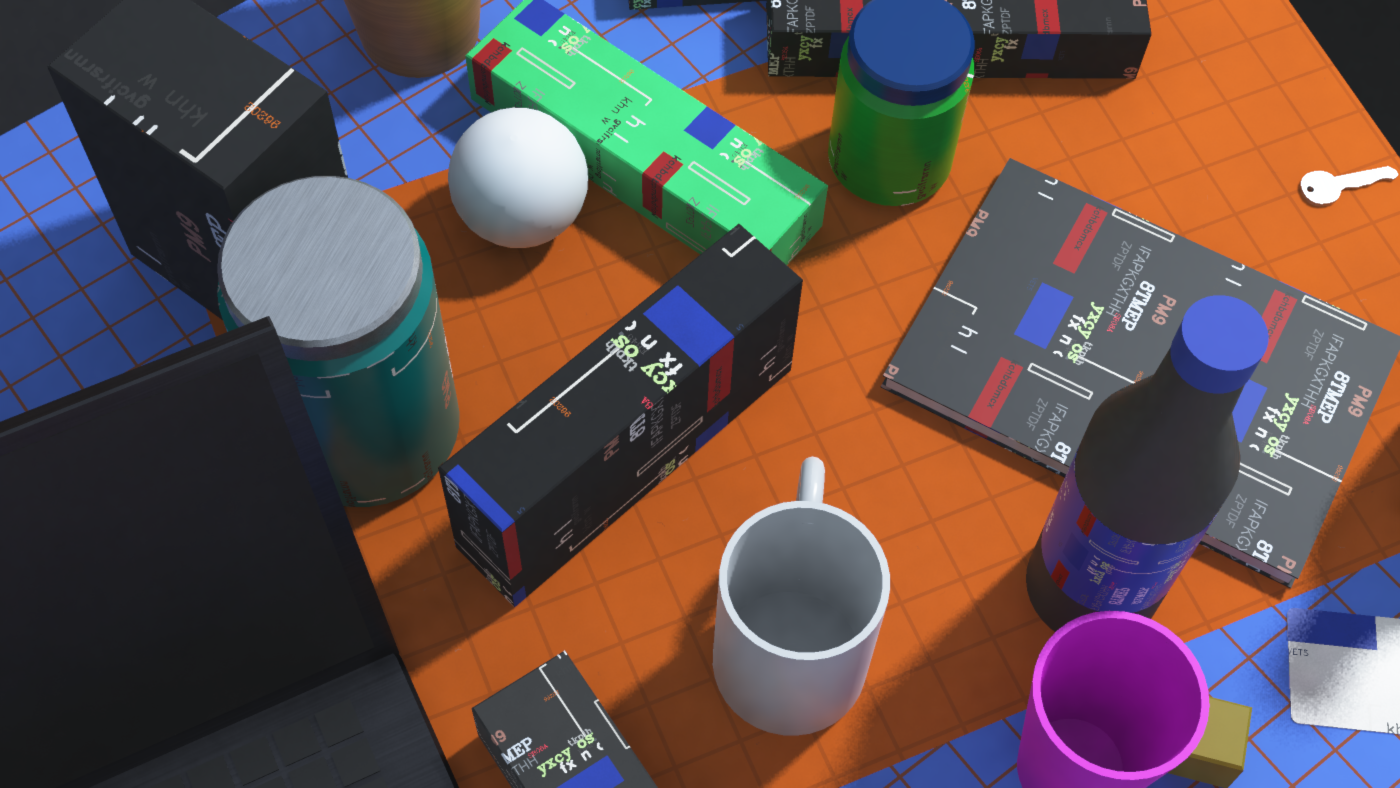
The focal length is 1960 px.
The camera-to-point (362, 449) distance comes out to 83.7 cm.
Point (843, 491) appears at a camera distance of 90.3 cm.
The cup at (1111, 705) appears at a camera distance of 83.0 cm.
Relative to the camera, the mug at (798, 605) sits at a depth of 87.2 cm.
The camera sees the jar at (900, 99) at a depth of 89.6 cm.
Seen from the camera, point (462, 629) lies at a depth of 86.8 cm.
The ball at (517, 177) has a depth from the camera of 90.6 cm.
